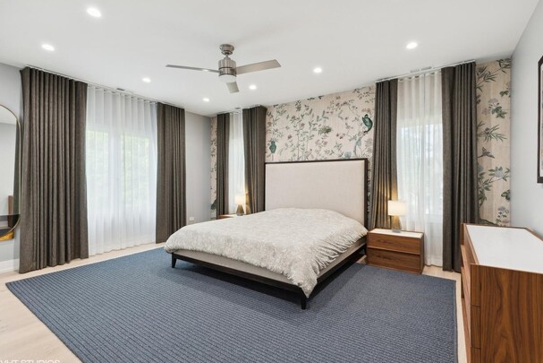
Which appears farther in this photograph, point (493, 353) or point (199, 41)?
point (199, 41)

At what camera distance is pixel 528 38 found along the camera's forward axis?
2466 millimetres

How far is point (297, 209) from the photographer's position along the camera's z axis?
4.36 meters

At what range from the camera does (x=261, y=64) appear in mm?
2678

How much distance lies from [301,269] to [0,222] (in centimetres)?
399

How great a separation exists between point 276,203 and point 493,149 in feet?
10.9

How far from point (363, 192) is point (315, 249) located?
1821mm

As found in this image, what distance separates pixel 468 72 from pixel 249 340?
3976 millimetres

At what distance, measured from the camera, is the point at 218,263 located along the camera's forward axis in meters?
3.11

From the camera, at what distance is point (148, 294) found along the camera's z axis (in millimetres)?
2779

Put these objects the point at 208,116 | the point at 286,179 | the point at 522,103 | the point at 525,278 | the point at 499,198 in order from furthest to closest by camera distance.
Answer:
the point at 208,116, the point at 286,179, the point at 499,198, the point at 522,103, the point at 525,278

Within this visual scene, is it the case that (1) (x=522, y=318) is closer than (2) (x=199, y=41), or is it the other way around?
(1) (x=522, y=318)

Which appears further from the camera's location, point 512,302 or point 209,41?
point 209,41

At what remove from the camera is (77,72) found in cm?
367

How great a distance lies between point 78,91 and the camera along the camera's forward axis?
13.1 ft

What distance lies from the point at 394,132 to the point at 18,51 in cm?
497

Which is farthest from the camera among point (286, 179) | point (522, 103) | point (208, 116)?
point (208, 116)

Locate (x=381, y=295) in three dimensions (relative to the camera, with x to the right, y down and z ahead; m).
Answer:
(1.16, 1.19, 2.72)

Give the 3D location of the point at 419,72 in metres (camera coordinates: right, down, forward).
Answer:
(2.09, -1.54, 3.62)

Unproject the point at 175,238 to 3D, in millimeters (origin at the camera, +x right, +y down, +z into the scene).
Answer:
(-1275, 763, 3461)

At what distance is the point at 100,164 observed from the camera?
14.3 feet

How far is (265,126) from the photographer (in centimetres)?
546

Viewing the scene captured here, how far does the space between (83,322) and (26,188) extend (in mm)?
2358
